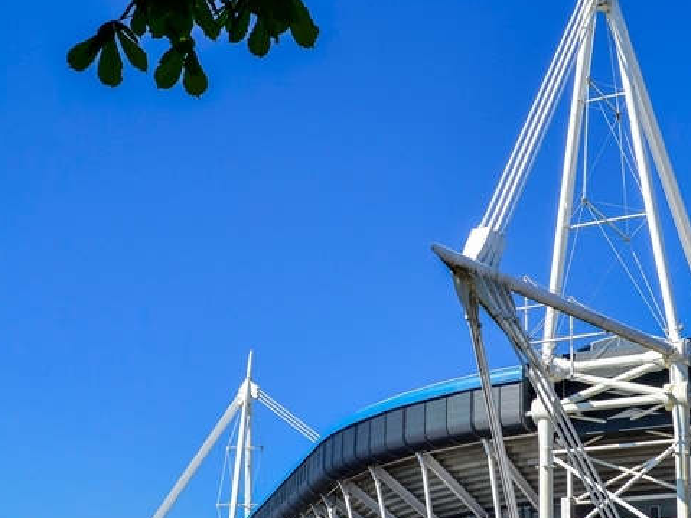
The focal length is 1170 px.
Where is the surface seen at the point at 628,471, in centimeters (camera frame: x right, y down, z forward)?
(1330, 997, 5409)

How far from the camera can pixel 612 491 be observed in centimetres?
6013

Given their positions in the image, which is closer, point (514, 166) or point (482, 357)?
point (482, 357)

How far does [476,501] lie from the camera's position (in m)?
67.5

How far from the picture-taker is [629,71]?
57.7 m

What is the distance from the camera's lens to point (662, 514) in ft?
192

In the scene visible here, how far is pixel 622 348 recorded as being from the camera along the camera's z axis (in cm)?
5745

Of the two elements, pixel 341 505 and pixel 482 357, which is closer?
pixel 482 357

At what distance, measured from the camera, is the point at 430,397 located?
210 feet

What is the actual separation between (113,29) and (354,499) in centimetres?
7105

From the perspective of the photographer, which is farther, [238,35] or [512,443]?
[512,443]

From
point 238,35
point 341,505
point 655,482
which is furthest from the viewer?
point 341,505

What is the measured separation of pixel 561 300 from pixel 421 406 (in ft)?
65.8

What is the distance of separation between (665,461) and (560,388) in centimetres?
763

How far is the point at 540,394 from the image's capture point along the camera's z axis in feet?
160

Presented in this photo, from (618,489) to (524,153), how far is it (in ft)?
59.0

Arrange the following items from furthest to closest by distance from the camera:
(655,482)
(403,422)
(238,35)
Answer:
(403,422)
(655,482)
(238,35)

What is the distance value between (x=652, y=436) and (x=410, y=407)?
546 inches

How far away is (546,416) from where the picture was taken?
2122 inches

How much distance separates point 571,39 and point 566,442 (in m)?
20.5

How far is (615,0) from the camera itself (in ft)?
194

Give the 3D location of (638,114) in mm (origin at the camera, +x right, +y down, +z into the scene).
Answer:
(14373, -7069, 57291)

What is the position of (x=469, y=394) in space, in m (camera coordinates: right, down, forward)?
(6.57, 7.18, 61.56)
